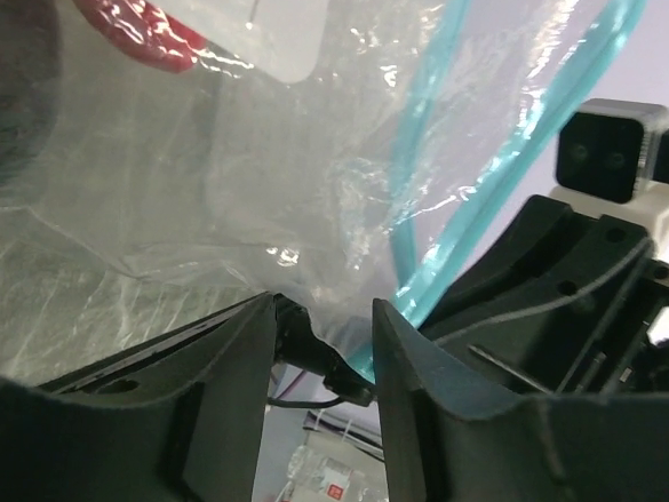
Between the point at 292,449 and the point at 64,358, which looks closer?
the point at 64,358

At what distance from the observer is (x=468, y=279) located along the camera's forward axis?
0.183 metres

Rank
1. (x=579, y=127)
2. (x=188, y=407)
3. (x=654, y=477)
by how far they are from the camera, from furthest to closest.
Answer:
(x=579, y=127) > (x=188, y=407) > (x=654, y=477)

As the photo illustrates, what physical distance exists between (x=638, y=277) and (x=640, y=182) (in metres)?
0.049

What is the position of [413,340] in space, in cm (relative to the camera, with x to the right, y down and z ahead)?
(1.8, 2.1, 10.3)

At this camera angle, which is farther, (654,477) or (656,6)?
(656,6)

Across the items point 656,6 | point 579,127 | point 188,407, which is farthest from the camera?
point 656,6

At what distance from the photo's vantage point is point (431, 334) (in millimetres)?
154

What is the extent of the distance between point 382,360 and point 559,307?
98 millimetres

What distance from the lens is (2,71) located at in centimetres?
15.7

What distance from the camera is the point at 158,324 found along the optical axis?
293mm

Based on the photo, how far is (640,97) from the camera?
0.638m

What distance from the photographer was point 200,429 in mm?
71

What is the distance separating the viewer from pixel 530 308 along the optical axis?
0.536ft

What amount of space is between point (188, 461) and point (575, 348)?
0.162m

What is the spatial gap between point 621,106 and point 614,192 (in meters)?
0.039

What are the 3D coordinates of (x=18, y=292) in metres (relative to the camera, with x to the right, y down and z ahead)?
(-0.134, 0.017, 0.190)

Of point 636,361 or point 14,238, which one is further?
point 636,361

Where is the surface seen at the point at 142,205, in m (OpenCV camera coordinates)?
(-0.097, -0.023, 0.227)

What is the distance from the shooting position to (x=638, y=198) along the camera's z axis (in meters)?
0.203

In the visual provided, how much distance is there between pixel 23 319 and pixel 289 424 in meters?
0.585

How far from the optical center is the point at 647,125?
188 mm

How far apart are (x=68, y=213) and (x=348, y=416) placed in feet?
2.298
